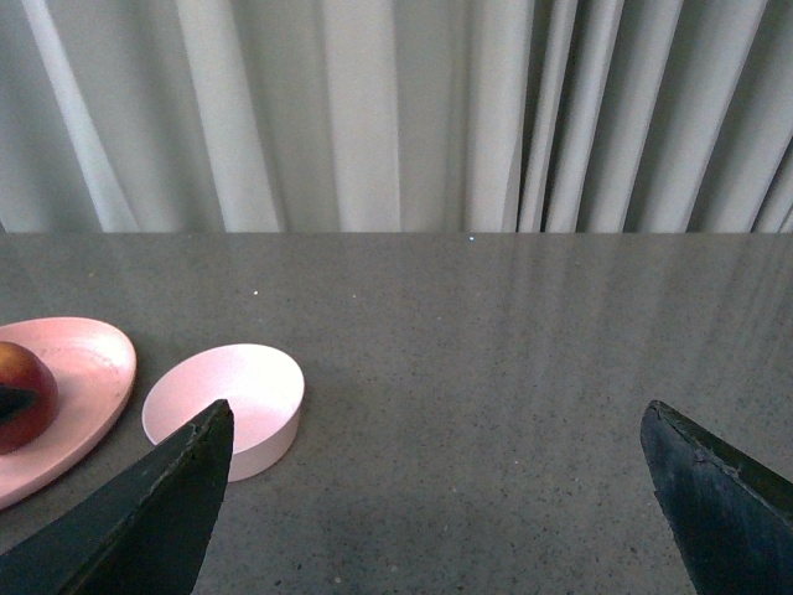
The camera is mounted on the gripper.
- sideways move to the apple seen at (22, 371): 0.303 m left.
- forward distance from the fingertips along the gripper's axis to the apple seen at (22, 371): 0.229 m.
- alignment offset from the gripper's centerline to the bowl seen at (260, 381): 0.130 m left, then 0.210 m down.
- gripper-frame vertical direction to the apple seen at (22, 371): Down.
